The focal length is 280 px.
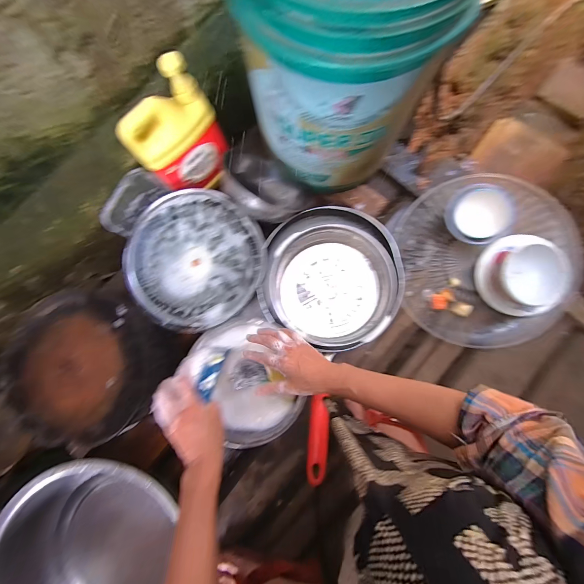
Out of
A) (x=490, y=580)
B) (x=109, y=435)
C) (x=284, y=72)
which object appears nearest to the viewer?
(x=490, y=580)

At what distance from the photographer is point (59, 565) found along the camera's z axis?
0.54 meters

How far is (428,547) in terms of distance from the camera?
0.14 m

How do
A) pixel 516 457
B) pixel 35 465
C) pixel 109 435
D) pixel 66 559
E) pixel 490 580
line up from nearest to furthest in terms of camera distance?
pixel 490 580 < pixel 516 457 < pixel 109 435 < pixel 66 559 < pixel 35 465

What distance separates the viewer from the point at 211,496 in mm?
355

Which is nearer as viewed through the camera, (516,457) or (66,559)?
(516,457)

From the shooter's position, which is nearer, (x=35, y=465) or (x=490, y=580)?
(x=490, y=580)

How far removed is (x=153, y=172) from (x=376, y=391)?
50.6cm

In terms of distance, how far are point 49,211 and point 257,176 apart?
0.38 metres

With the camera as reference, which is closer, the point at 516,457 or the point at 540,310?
the point at 516,457

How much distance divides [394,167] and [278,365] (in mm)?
479

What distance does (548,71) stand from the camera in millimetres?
1790

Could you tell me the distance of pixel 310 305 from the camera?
587 millimetres

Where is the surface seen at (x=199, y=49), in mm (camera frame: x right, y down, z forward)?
(-168, -438, 498)

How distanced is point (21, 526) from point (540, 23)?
9.498 feet

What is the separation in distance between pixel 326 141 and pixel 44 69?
1.316 feet

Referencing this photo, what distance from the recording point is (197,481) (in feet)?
1.18

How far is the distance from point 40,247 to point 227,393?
0.43 m

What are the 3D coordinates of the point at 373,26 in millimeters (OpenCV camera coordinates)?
(78, -255, 265)

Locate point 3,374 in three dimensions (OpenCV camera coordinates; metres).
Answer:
(-0.488, 0.139, 0.466)

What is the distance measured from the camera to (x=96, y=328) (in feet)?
1.50

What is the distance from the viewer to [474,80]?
4.641 ft

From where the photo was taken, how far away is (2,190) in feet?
1.43
